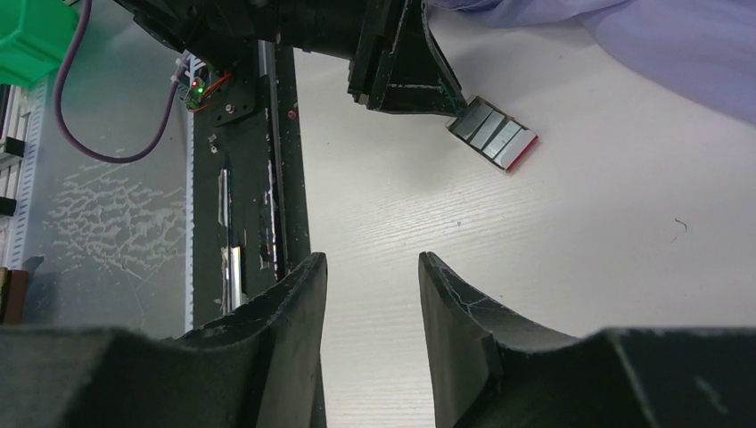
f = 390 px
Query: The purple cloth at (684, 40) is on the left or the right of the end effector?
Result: My answer: right.
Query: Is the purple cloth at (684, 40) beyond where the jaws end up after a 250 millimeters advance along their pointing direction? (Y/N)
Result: N
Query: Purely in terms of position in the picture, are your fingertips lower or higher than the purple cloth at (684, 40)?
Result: The fingertips are lower in the picture.
